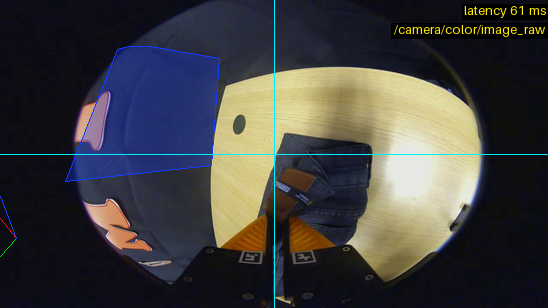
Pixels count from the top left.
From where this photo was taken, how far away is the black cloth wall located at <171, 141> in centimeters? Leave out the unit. 35.7
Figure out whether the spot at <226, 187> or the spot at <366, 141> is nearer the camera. spot at <366, 141>
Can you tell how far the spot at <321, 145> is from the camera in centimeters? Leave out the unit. 21.6
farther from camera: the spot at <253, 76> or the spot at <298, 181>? spot at <253, 76>
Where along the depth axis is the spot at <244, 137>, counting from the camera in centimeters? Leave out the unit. 34.8
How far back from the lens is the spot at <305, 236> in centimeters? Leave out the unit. 9.4
